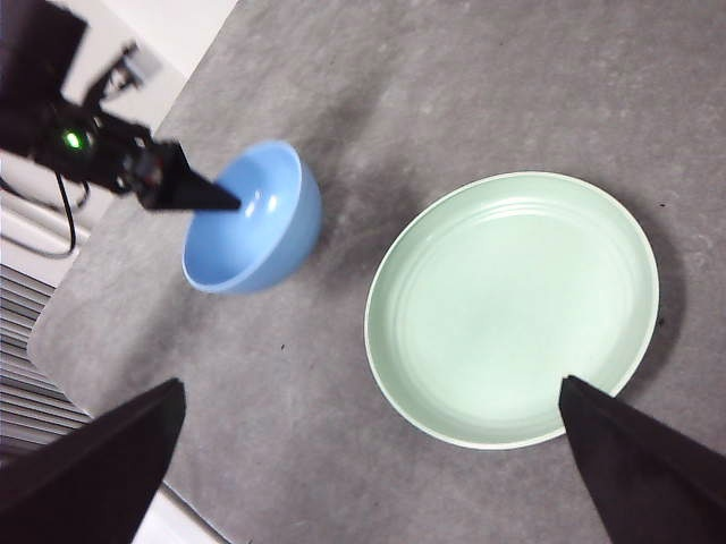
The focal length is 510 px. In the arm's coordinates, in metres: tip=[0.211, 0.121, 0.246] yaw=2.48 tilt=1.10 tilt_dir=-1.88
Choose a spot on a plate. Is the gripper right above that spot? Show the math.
Plate: pixel (517, 286)
Going straight down, the gripper lands at: (603, 531)
Error right in the picture ≈ -0.016 m
Error up in the picture ≈ 0.156 m
Picture right, in the arm's axes = (cos(yaw), sin(yaw)) = (cos(2.48), sin(2.48)) = (-0.789, 0.614)
Picture up, in the arm's axes = (-sin(yaw), cos(yaw)) = (-0.614, -0.789)
Move = error right · picture right + error up · picture up = -0.016 · (-0.789, 0.614) + 0.156 · (-0.614, -0.789) = (-0.083, -0.133) m
New position = tip + move = (0.211, 0.121) + (-0.083, -0.133) = (0.128, -0.012) m
Length of the move = √((-0.083)² + (-0.133)²) = 0.157 m
Lined up (within 0.02 m)? 0.157 ≥ 0.02, so no
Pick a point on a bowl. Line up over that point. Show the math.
Bowl: pixel (243, 249)
Going straight down, the gripper lands at: (603, 531)
Error right in the picture ≈ -0.243 m
Error up in the picture ≈ 0.243 m
Picture right, in the arm's axes = (cos(yaw), sin(yaw)) = (cos(2.48), sin(2.48)) = (-0.789, 0.614)
Picture up, in the arm's axes = (-sin(yaw), cos(yaw)) = (-0.614, -0.789)
Move = error right · picture right + error up · picture up = -0.243 · (-0.789, 0.614) + 0.243 · (-0.614, -0.789) = (0.043, -0.341) m
New position = tip + move = (0.211, 0.121) + (0.043, -0.341) = (0.254, -0.220) m
Length of the move = √(0.043² + (-0.341)²) = 0.344 m
Already lined up (within 0.02 m)? 0.344 ≥ 0.02, so no
